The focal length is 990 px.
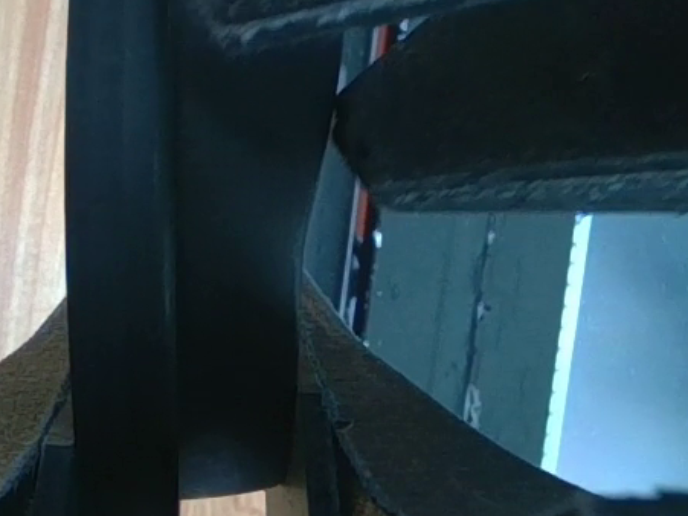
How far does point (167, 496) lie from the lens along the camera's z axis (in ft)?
0.298

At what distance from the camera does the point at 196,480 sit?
0.101m

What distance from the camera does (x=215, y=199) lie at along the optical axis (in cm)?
9.1

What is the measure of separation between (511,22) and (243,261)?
32mm

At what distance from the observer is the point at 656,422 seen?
579mm

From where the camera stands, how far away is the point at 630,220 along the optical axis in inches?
21.16

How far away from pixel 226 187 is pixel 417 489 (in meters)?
0.034

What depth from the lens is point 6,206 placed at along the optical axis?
0.355m

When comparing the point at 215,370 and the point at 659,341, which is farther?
the point at 659,341

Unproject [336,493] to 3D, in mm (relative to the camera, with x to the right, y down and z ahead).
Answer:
(-1, 18, 78)

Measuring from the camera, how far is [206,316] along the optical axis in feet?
0.306

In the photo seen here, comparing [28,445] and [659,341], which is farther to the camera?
[659,341]

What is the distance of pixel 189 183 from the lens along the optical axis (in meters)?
0.089

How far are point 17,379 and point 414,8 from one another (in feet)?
0.171

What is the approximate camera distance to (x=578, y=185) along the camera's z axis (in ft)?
0.265

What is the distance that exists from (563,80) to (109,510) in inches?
2.15

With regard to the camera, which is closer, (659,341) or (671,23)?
(671,23)

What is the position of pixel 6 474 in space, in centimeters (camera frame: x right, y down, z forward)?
(-2.4, 1.6, 7.0)

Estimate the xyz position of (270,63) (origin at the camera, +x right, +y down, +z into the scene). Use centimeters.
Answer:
(-0.7, -1.8, 9.1)
